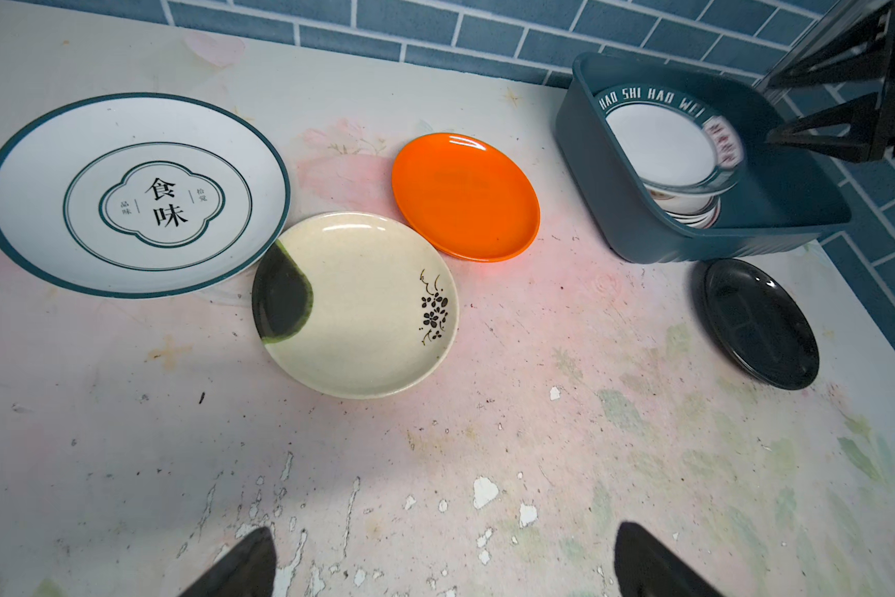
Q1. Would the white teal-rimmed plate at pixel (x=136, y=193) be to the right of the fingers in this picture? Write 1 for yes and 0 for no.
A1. 0

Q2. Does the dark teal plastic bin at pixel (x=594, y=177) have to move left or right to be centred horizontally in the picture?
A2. Left

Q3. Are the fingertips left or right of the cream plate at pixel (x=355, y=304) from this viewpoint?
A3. Right

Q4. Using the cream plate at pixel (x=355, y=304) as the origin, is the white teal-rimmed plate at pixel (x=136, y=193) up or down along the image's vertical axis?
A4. Up

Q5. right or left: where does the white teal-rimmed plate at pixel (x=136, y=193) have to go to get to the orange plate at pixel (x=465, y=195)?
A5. Right

